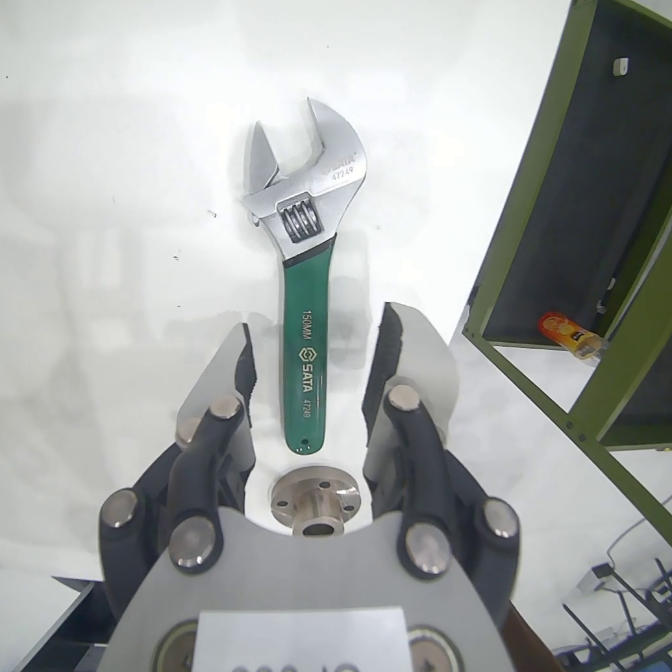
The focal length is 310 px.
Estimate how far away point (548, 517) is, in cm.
140.7
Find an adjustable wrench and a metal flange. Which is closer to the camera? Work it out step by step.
Adjustable wrench: pixel (302, 213), depth ≈ 10.5 cm
Metal flange: pixel (313, 500), depth ≈ 17.4 cm
Comparison: 10.5 < 17.4
Closer to the camera: adjustable wrench
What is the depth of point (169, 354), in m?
0.138
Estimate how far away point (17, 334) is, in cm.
12.8
